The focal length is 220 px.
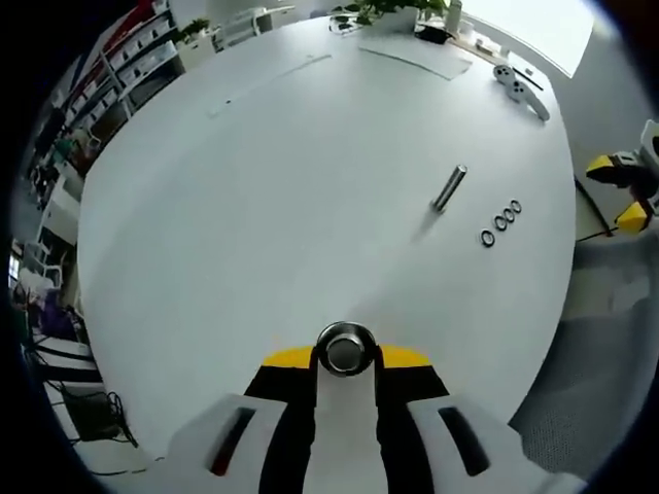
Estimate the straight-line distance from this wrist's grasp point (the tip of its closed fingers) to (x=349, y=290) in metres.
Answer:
0.053

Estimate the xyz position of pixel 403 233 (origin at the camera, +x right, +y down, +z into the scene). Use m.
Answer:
(0.054, -0.016, 0.190)

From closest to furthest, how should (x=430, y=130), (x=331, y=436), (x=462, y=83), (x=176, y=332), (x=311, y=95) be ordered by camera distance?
(x=331, y=436) < (x=176, y=332) < (x=430, y=130) < (x=311, y=95) < (x=462, y=83)

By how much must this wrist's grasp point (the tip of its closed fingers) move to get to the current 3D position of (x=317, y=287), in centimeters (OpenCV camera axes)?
(-1.8, -2.0, 5.1)

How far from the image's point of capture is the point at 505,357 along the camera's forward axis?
14.4cm

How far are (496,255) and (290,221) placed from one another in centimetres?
20.5

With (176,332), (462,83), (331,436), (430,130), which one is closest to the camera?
(331,436)

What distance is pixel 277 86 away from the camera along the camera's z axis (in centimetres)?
29.3

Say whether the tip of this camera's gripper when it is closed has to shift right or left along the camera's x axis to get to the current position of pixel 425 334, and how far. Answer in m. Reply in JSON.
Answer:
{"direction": "right", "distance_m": 0.070}

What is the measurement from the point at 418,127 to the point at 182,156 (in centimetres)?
34.5

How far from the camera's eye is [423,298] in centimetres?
16.9

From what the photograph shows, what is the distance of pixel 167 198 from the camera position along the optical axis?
21.8 centimetres

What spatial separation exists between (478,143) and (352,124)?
176mm

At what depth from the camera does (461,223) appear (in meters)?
0.191

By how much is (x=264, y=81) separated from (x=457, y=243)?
1.411ft

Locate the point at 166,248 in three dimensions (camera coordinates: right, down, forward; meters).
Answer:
(-0.206, -0.002, 0.193)

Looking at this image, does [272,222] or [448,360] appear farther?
[272,222]

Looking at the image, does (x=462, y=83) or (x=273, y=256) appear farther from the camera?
(x=462, y=83)

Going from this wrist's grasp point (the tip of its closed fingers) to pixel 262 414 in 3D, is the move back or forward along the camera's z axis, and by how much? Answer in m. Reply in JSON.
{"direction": "back", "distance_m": 0.074}

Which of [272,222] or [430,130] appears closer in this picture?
[272,222]

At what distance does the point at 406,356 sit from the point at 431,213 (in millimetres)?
148

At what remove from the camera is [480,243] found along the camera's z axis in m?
0.184

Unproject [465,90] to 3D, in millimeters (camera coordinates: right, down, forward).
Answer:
(245, -320, 294)

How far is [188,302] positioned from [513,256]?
33.4 centimetres

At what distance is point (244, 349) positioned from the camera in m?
0.158

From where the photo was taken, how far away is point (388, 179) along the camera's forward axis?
21.0cm

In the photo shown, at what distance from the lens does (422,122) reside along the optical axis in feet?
0.801
